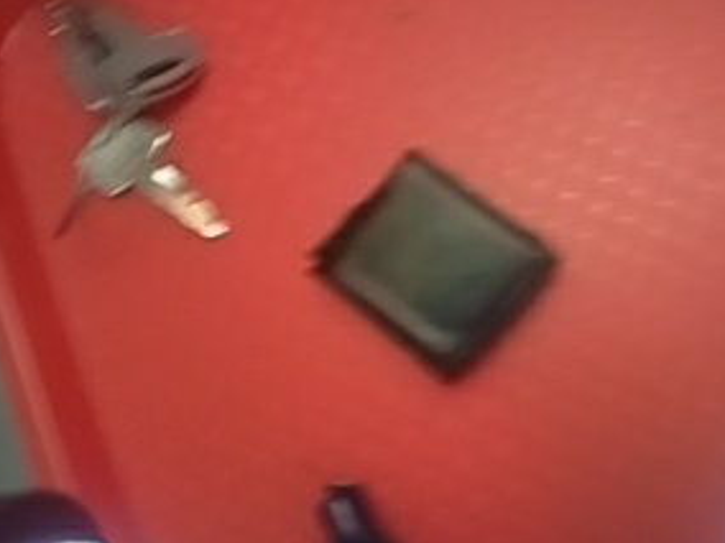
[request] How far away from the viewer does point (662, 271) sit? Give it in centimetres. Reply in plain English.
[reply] Its depth is about 22 centimeters.
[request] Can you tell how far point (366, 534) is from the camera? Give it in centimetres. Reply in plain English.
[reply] It's roughly 22 centimeters from the lens.
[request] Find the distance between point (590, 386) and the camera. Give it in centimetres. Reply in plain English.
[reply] Depth: 22 centimeters.
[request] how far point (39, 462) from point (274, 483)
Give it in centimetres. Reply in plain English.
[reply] Roughly 6 centimeters.
